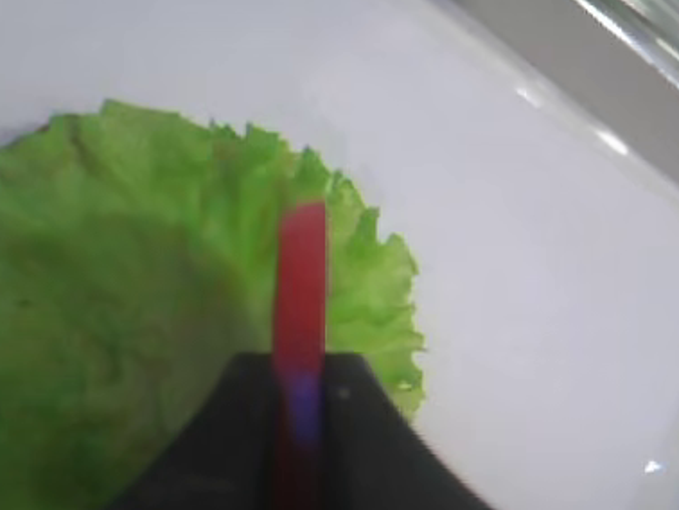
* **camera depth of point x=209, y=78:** 21.9 cm
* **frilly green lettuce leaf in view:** YES
